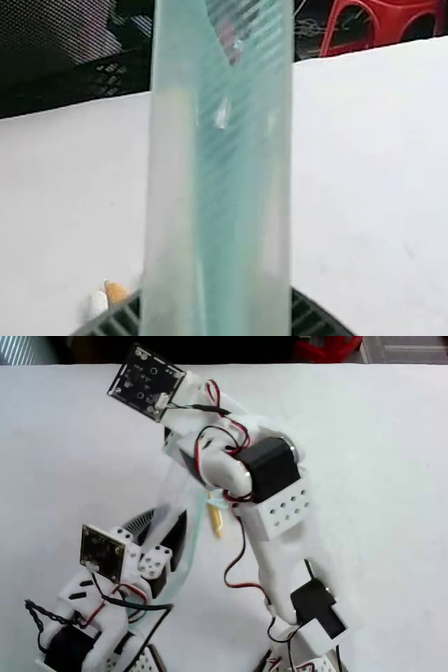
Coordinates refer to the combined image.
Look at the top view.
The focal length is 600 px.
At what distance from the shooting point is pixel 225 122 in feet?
0.46

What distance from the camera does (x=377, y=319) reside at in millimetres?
361

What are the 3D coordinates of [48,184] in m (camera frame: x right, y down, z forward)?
(-0.134, 0.013, 0.454)

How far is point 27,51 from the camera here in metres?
0.63

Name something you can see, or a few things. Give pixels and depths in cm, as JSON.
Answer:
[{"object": "pouch", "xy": [217, 190], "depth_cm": 13.7}]

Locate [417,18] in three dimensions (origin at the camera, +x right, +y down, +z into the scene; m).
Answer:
(0.565, -0.439, 1.764)

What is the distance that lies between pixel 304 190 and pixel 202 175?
34.1 cm

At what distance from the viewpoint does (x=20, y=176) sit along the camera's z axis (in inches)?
18.07

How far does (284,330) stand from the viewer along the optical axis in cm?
13.5

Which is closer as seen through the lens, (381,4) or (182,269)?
(182,269)

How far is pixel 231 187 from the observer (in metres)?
0.14

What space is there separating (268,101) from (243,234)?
32 mm

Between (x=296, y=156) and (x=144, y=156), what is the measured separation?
0.425 feet

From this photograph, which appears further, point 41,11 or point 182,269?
point 41,11

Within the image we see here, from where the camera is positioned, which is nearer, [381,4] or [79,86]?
[79,86]

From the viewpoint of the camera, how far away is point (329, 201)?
0.46m

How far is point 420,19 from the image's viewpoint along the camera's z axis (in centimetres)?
179.3

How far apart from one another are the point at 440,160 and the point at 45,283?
1.127 feet
